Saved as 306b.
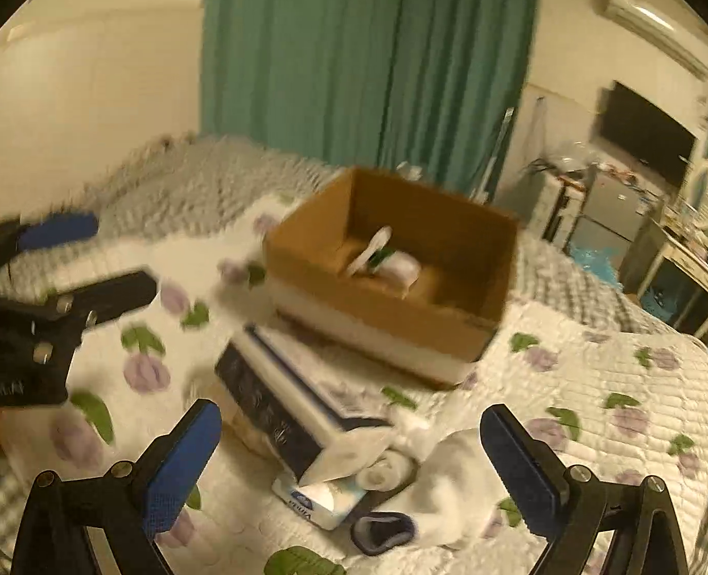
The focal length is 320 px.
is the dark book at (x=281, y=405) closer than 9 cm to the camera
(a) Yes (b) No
(b)
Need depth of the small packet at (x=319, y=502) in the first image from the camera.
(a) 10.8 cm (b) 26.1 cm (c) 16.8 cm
(c)
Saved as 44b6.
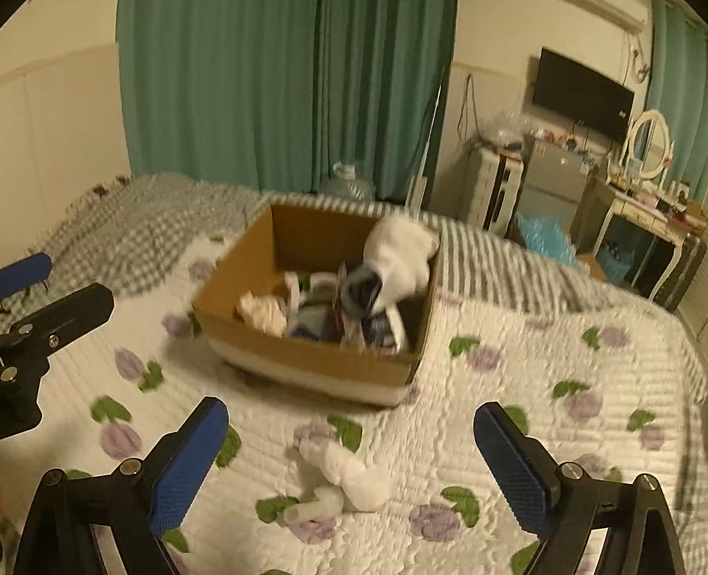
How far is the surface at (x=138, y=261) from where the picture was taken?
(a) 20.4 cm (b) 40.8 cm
(b)
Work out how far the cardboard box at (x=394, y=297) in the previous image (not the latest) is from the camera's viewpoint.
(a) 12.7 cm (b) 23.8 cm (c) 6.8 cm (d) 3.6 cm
(b)
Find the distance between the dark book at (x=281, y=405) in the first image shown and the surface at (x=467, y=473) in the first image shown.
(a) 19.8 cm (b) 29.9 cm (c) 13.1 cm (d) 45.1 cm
(c)
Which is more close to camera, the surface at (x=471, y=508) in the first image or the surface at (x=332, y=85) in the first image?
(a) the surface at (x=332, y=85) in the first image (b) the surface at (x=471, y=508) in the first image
(b)
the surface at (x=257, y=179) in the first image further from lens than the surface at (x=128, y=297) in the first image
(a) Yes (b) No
(a)
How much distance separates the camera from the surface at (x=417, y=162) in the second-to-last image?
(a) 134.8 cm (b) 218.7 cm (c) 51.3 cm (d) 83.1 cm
(b)
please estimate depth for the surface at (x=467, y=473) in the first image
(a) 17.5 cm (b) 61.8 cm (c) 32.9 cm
(a)
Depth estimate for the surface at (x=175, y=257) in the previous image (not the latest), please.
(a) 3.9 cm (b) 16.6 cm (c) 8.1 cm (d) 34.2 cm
(d)
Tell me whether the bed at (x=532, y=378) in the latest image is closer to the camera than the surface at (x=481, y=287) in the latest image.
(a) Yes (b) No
(a)
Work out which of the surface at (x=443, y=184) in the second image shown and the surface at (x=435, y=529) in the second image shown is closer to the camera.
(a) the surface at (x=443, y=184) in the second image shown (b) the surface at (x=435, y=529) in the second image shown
(b)
